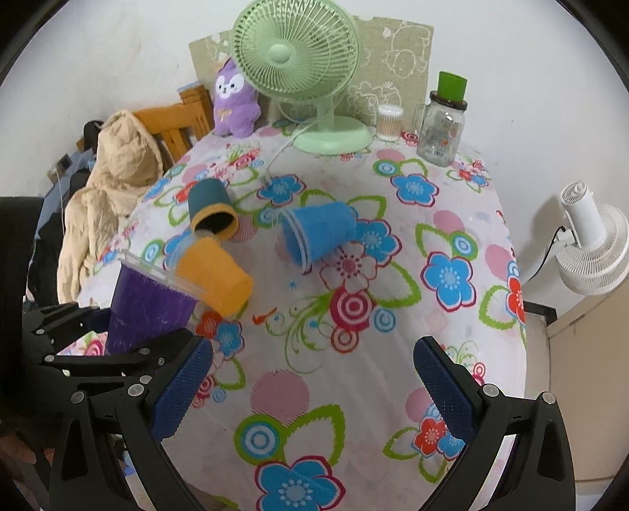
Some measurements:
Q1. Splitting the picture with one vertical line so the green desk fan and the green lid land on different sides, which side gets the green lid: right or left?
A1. right

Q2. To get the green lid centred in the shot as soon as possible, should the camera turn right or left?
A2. right

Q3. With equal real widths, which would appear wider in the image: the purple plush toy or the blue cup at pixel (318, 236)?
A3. the blue cup

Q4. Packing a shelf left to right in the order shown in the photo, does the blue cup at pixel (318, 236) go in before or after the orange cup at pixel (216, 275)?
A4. after

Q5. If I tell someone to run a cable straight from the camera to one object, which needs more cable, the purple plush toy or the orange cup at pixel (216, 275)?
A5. the purple plush toy

